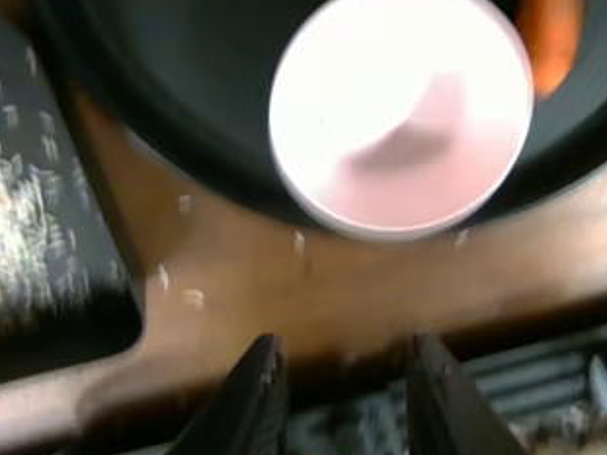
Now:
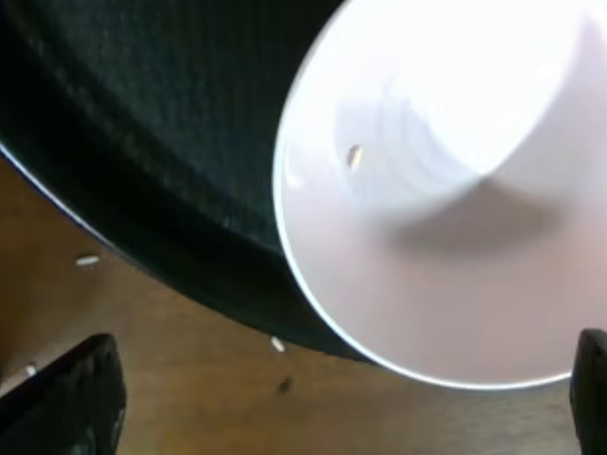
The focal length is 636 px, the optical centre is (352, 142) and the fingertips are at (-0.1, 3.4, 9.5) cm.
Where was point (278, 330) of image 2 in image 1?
[294, 229]
